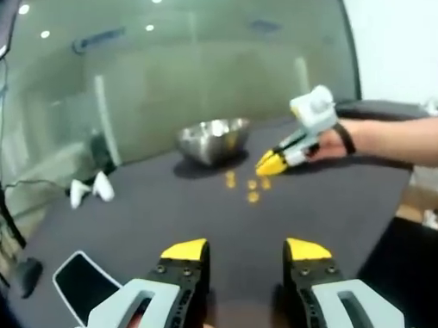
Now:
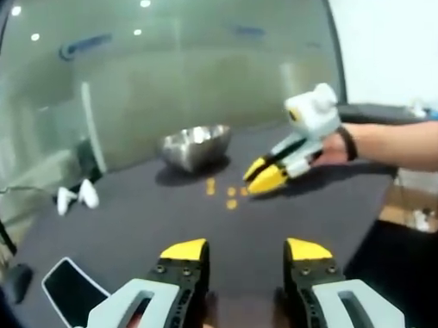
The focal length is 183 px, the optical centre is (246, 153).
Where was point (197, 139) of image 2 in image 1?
[216, 132]
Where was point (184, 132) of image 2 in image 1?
[203, 124]
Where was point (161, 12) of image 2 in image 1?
[175, 6]
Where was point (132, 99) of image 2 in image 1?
[147, 92]
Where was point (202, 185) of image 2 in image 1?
[221, 178]
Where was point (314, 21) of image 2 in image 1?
[328, 15]
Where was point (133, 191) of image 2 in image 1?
[149, 184]
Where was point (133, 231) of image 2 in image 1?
[149, 224]
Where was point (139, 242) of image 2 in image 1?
[156, 235]
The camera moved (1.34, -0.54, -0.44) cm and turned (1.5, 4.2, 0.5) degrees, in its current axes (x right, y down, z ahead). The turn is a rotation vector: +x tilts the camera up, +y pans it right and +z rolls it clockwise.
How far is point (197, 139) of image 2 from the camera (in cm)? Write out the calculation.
Same point in image 1: (216, 132)
Lens distortion: small
Corrected for the turn = (216, 132) rotated by (-1.5, -4.2, -0.5) degrees = (202, 137)
Parallax in x = 202 − 197 = 5 px, too small to triangulate
Estimated depth ≈ 52.0 cm
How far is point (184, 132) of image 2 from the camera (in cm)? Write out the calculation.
Same point in image 1: (203, 124)
Lens distortion: small
Corrected for the turn = (203, 124) rotated by (-1.5, -4.2, -0.5) degrees = (189, 129)
Parallax in x = 189 − 184 = 5 px, too small to triangulate
Estimated depth ≈ 52.1 cm
